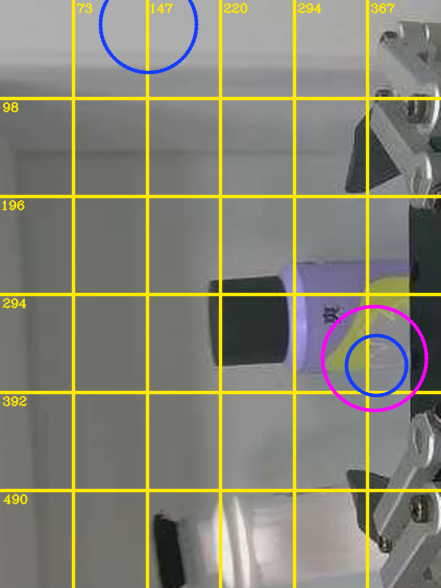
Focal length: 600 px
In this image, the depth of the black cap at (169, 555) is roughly 23 centimeters.
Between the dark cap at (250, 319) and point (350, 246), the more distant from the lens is point (350, 246).
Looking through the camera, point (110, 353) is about 28 centimeters away.
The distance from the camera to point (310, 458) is 28 centimeters.
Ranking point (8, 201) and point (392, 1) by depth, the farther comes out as point (8, 201).
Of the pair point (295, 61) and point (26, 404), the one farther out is point (26, 404).
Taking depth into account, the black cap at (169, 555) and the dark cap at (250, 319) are 10 centimeters apart.
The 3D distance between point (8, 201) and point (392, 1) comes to 17 centimeters.
